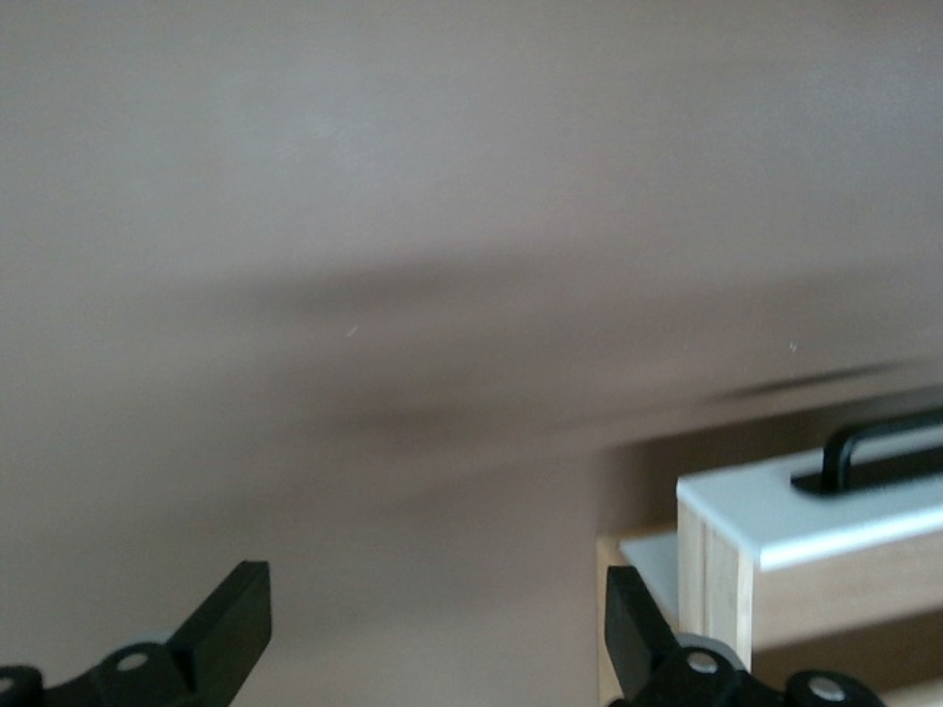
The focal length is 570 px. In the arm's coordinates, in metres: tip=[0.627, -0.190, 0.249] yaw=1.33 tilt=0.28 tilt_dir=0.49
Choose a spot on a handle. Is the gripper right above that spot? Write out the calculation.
Handle: at (836, 464)
Going straight down, the gripper lands at: (391, 348)
Gap right in the picture ≈ 0.247 m
Gap up in the picture ≈ -0.053 m
Picture right, in the arm's axes = (cos(yaw), sin(yaw)) = (cos(1.33), sin(1.33)) = (0.238, 0.971)
Picture up, in the arm's axes = (-sin(yaw), cos(yaw)) = (-0.971, 0.238)
Move = gap right × picture right + gap up × picture up = 0.247 × (0.238, 0.971) + (-0.053) × (-0.971, 0.238) = (0.110, 0.227) m
Goal = tip + move = (0.627, -0.190) + (0.110, 0.227) = (0.737, 0.037) m
Length of the move = √(0.110² + 0.227²) = 0.252 m
Lined up (within 0.02 m)? 0.252 ≥ 0.02, so no
